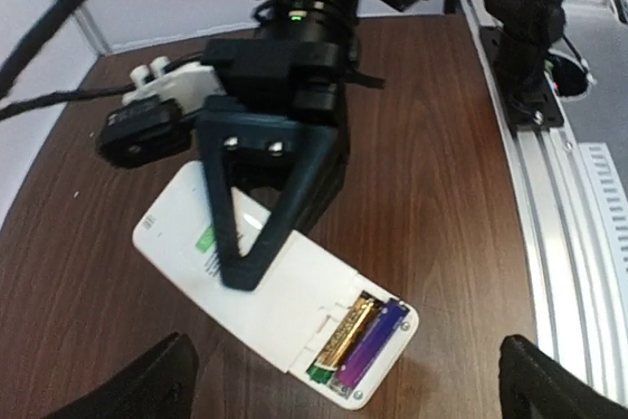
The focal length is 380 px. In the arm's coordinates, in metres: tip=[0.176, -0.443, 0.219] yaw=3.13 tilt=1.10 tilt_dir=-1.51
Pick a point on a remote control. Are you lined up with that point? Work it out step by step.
Remote control: at (300, 294)
Where the gripper would land if it went straight down: (363, 381)
Offset right in the image ≈ -0.025 m
Offset up in the image ≈ 0.036 m
Image right, in the arm's axes = (cos(yaw), sin(yaw)) = (cos(3.13), sin(3.13)) = (-1.000, 0.012)
Image up, in the arm's axes = (-sin(yaw), cos(yaw)) = (-0.012, -1.000)
Move = offset right × image right + offset up × image up = -0.025 × (-1.000, 0.012) + 0.036 × (-0.012, -1.000) = (0.025, -0.036) m
Goal = tip + move = (0.176, -0.443) + (0.025, -0.036) = (0.201, -0.479) m
Distance to move = √(0.025² + (-0.036)²) = 0.044 m
Lined up (within 0.02 m)? 0.044 ≥ 0.02, so no
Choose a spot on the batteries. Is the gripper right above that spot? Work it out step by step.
Batteries: at (351, 325)
Where the gripper would land if it went straight down: (363, 381)
Offset right in the image ≈ -0.004 m
Offset up in the image ≈ 0.023 m
Image right, in the arm's axes = (cos(yaw), sin(yaw)) = (cos(3.13), sin(3.13)) = (-1.000, 0.012)
Image up, in the arm's axes = (-sin(yaw), cos(yaw)) = (-0.012, -1.000)
Move = offset right × image right + offset up × image up = -0.004 × (-1.000, 0.012) + 0.023 × (-0.012, -1.000) = (0.004, -0.023) m
Goal = tip + move = (0.176, -0.443) + (0.004, -0.023) = (0.180, -0.466) m
Distance to move = √(0.004² + (-0.023)²) = 0.023 m
Lined up (within 0.02 m)? 0.023 ≥ 0.02, so no
